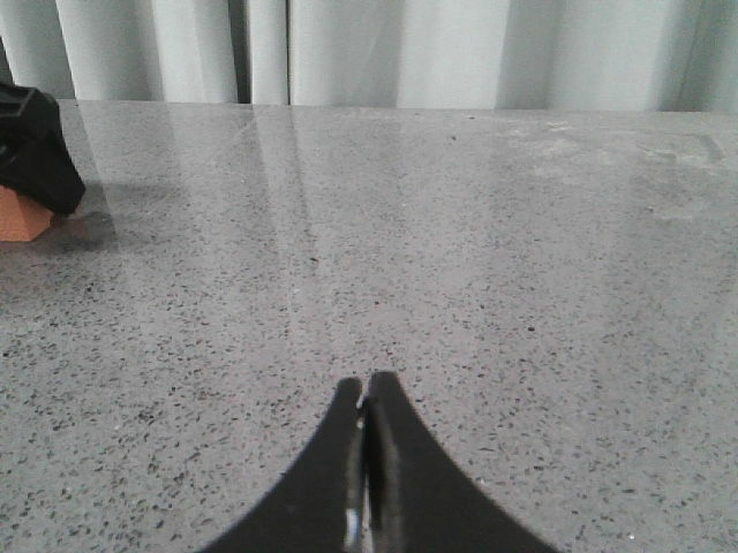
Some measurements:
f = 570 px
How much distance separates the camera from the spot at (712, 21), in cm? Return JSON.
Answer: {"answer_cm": 59.6}
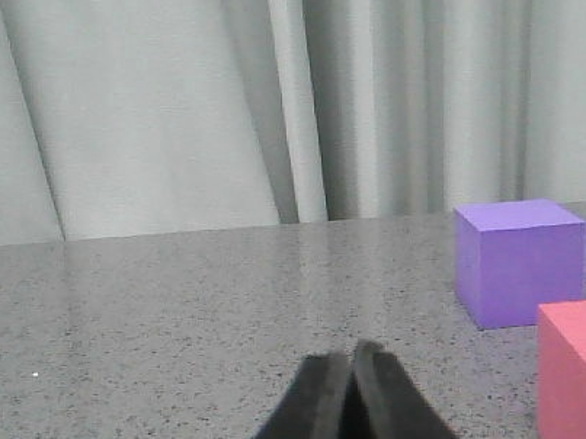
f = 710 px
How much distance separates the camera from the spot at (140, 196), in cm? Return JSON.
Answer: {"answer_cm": 67.2}
